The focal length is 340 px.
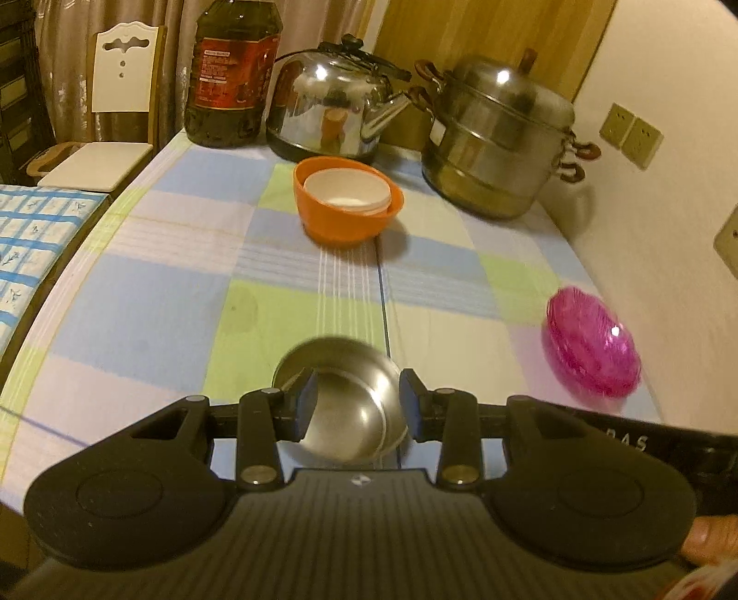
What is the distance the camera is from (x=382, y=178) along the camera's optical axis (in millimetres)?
472

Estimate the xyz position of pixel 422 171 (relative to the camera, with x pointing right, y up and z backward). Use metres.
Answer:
(0.128, 0.243, -0.666)

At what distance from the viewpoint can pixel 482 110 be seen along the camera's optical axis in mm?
492

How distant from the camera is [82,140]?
1.275 metres

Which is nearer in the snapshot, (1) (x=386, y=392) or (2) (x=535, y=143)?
(1) (x=386, y=392)

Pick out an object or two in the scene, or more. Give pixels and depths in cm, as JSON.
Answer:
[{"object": "small steel bowl", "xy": [337, 397], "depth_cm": 30.3}, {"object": "white chair", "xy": [116, 93], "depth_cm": 99.1}, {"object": "orange bowl", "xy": [342, 226], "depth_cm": 40.4}, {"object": "checked tablecloth", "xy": [139, 300], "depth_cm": 30.8}, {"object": "steel kettle", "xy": [332, 116], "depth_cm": 53.0}, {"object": "tiered steamer pot", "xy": [498, 139], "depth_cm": 50.6}]

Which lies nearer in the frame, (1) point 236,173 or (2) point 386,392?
(2) point 386,392

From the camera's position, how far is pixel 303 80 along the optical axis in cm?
49.8

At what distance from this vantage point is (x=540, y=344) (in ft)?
1.375

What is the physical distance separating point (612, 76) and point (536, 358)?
27.09 inches

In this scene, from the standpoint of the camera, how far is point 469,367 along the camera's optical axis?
1.195ft

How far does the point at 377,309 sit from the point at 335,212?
0.401 ft

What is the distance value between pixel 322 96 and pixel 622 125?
61.9cm

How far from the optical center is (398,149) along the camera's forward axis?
0.746 metres

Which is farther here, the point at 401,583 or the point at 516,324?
the point at 516,324

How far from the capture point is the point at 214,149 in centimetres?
55.5

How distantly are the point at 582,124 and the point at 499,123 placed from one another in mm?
360

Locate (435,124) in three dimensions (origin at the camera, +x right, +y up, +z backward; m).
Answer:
(0.143, 0.312, -0.582)
